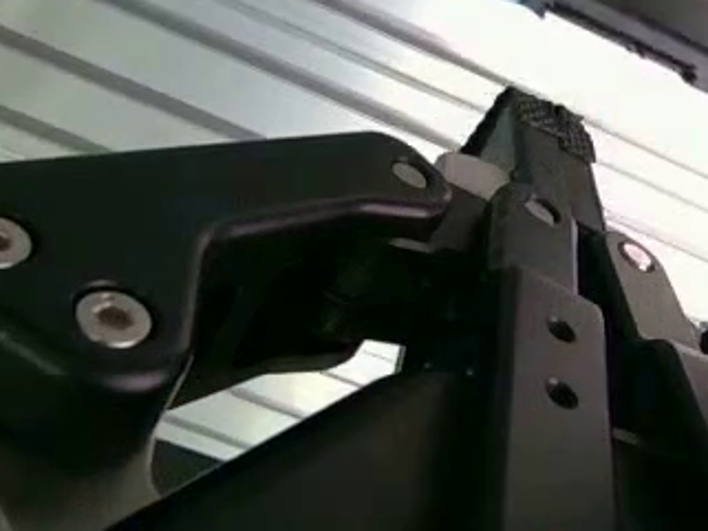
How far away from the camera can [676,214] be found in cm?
39.8

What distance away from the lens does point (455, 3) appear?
354 mm

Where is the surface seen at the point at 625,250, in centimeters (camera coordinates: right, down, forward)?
(4.0, -0.2, 12.7)

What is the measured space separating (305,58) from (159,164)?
11.62 inches

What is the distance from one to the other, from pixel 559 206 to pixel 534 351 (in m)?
0.043

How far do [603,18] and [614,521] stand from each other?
0.482 feet

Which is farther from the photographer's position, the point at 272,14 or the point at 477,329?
the point at 272,14

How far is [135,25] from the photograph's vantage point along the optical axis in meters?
0.383

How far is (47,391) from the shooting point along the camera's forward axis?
0.072 m

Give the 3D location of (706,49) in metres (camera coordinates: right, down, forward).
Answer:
(0.082, -0.050, 0.193)

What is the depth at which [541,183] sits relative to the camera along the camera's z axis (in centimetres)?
13.6

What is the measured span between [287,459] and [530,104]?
105 mm

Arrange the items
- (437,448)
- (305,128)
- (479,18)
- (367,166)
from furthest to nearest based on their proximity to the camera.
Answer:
(305,128)
(479,18)
(367,166)
(437,448)

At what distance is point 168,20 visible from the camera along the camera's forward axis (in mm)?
379

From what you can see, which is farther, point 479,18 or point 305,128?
point 305,128

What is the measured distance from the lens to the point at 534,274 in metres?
0.102

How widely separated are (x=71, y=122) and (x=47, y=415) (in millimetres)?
368

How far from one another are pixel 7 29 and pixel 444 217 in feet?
1.111

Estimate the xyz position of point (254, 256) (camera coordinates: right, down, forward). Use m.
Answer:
(-0.010, -0.001, 0.097)

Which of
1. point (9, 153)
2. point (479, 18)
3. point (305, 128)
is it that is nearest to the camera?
point (479, 18)

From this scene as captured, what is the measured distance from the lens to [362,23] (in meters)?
0.367

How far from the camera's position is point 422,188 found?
0.112m

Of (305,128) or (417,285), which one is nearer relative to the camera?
(417,285)
